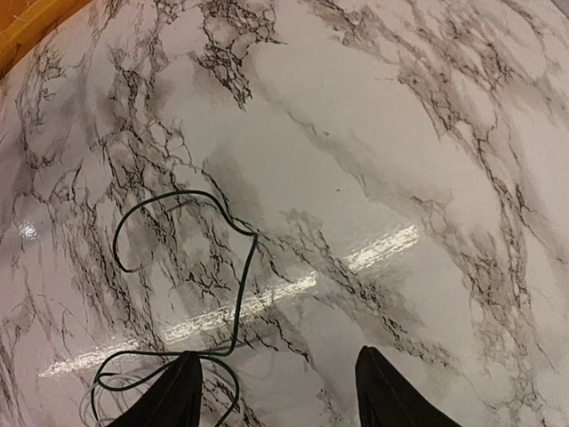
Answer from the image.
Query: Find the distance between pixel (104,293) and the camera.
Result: approximately 6.9 inches
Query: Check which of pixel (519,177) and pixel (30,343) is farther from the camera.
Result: pixel (30,343)
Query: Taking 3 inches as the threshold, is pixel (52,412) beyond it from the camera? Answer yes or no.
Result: yes
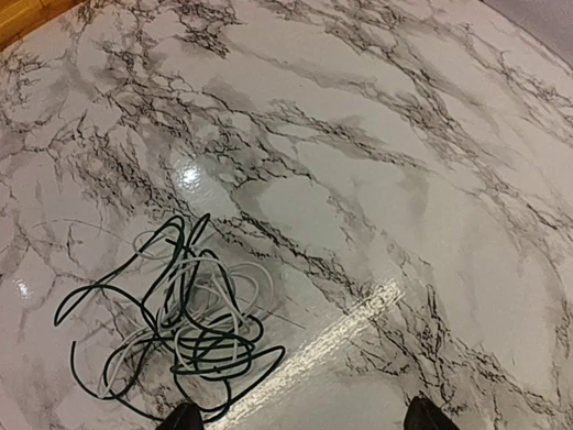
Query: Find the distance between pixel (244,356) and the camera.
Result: approximately 7.9 inches
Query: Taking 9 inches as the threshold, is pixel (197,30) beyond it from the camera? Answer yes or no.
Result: yes
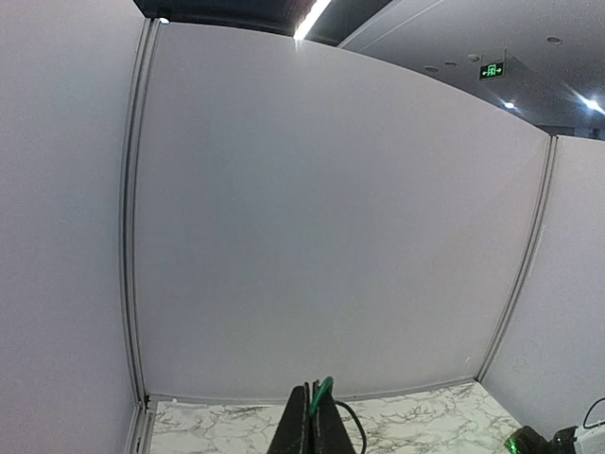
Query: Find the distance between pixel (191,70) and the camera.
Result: approximately 22.4 inches
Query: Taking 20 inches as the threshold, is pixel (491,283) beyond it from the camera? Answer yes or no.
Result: yes
